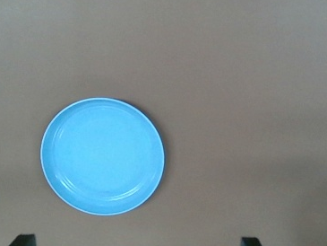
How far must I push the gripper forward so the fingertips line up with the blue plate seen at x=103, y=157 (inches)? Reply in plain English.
The remaining forward travel before the fingers are even with the blue plate seen at x=103, y=157 is 16.1 inches.

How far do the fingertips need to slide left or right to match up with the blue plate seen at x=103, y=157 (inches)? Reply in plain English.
To line the gripper up with the blue plate seen at x=103, y=157, it needs to move 3.4 inches left.

